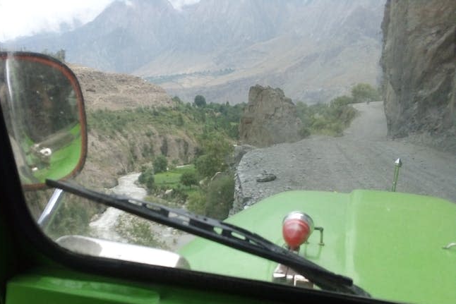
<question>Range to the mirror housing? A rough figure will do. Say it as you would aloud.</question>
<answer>four feet</answer>
